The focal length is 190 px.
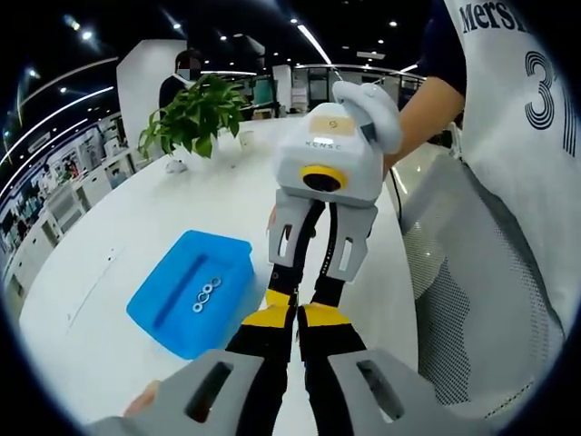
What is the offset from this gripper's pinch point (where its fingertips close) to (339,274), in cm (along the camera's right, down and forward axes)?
(3.2, -1.5, 2.6)

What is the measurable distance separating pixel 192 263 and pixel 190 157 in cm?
51.5

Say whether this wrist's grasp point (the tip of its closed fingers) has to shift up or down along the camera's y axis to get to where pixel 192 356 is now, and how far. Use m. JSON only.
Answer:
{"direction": "down", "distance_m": 0.075}

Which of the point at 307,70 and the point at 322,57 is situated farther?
the point at 307,70

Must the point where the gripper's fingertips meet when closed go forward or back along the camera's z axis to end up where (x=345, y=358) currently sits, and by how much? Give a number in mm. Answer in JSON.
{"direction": "back", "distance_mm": 63}

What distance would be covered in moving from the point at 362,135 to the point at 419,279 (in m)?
0.294

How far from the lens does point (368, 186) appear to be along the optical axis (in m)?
0.114

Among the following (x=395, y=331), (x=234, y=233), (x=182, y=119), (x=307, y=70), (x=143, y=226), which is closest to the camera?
(x=395, y=331)

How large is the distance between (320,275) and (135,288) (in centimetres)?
32.3

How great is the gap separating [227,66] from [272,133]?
497.3 cm

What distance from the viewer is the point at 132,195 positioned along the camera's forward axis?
55.3 cm

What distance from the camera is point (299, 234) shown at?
0.517 ft

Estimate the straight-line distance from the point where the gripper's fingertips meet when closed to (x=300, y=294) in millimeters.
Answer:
131

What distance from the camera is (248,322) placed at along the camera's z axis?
0.084 meters

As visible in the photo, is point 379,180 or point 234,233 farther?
point 234,233

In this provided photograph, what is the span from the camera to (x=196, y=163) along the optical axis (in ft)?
2.103

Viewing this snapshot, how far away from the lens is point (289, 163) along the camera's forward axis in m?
0.110

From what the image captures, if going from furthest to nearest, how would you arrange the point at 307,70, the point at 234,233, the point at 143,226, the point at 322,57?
1. the point at 307,70
2. the point at 322,57
3. the point at 143,226
4. the point at 234,233

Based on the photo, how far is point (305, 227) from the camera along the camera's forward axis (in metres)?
0.161

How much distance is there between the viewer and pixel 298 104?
5.787 meters

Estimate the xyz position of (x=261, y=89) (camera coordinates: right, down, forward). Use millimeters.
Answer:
(-292, -1192, 1465)

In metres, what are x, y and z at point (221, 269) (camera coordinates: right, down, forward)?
(-0.113, 0.079, 0.276)

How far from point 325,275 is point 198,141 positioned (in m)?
0.565

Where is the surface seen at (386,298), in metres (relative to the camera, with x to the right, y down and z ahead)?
(0.124, 0.106, 0.219)

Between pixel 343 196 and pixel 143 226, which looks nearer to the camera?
pixel 343 196

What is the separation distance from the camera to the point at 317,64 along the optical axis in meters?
4.808

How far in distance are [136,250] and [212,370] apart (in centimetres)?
41.7
